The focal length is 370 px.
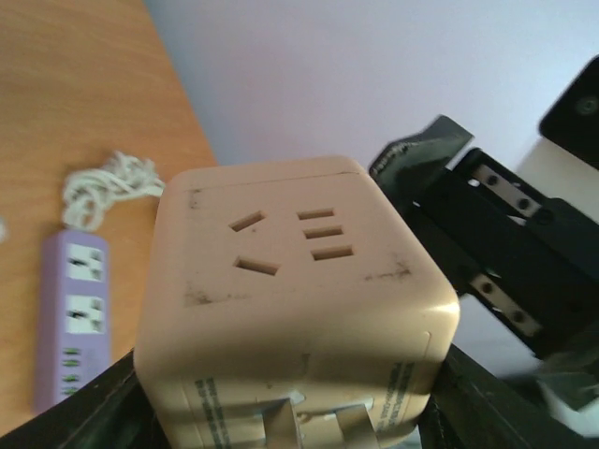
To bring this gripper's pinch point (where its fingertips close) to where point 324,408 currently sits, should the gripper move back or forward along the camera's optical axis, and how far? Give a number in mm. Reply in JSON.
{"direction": "back", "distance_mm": 25}

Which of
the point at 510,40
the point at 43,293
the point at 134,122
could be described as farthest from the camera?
the point at 510,40

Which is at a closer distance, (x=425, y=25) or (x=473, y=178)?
(x=473, y=178)

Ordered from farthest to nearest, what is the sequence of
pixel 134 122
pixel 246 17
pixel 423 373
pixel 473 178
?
1. pixel 246 17
2. pixel 134 122
3. pixel 473 178
4. pixel 423 373

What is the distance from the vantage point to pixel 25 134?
37.2 cm

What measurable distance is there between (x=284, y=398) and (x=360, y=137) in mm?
640

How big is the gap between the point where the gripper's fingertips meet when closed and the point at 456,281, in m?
0.131

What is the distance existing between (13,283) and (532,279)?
0.387 m

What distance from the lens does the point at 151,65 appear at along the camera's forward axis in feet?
2.015

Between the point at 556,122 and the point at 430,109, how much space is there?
48.5 cm

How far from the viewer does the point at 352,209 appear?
8.2 cm

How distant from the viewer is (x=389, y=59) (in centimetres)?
62.2

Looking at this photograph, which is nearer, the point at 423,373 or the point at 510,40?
the point at 423,373

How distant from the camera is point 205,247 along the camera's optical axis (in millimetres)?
69

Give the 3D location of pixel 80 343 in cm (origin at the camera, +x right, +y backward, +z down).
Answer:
(-18.9, -31.8, 10.7)

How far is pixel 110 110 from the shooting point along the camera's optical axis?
0.493 metres

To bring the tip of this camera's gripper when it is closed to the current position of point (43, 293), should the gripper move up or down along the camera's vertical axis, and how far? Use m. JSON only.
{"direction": "down", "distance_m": 0.031}

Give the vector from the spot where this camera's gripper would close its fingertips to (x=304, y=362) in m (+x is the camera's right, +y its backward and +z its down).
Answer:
(0.001, 0.034, -0.010)

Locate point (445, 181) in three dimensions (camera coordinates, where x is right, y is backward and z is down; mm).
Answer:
(84, -204, -23)

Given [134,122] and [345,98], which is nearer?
[134,122]

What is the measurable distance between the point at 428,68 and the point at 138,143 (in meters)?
0.477

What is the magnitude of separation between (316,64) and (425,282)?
66.1 cm

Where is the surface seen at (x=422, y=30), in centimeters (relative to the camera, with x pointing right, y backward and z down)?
(20.7, -59.8, -31.5)

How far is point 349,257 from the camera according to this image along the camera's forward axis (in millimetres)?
69

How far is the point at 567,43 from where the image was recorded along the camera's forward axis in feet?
1.809

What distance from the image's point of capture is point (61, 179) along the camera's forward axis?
391mm

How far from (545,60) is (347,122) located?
1.046 feet
